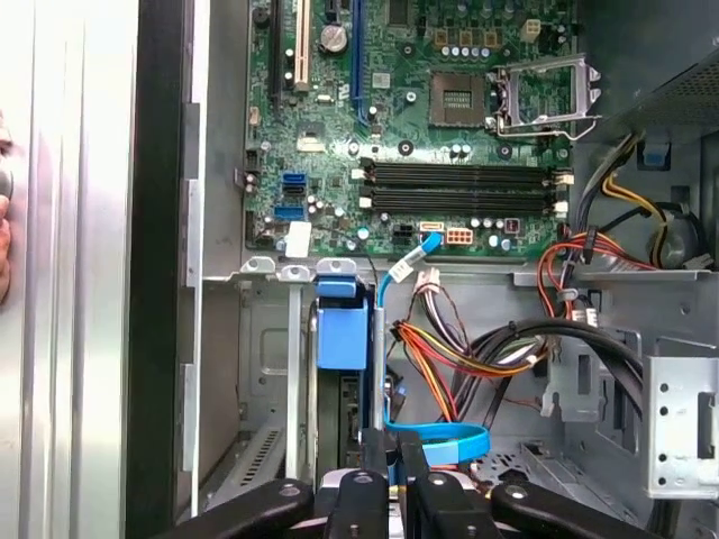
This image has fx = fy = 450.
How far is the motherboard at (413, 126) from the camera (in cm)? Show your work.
Physical size ≈ 23.0 cm
Opposite edges: (247, 124), (559, 129)
Size in pixels = √((559 - 247)² + (129 - 124)²) = 312 px
Distance from the camera = focal length · physical size / size in pixels = 450 · 23.0 / 312 = 33.2 cm
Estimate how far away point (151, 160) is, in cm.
17.6
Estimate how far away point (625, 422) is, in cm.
33.0
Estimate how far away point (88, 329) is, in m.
0.35
